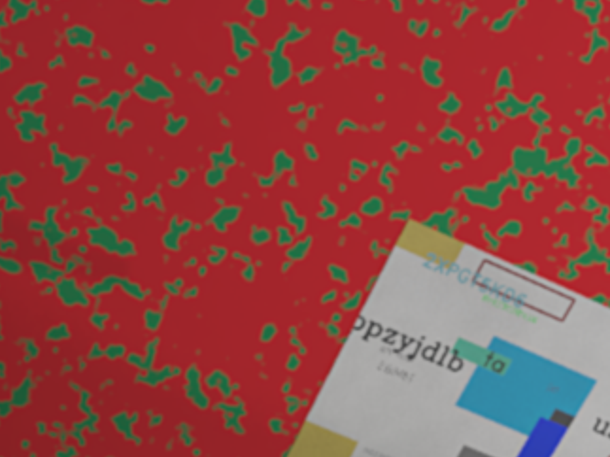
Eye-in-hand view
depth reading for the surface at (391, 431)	0.253 metres
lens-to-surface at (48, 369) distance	0.235 metres
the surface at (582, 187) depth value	0.246 metres
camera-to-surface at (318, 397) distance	0.248 metres
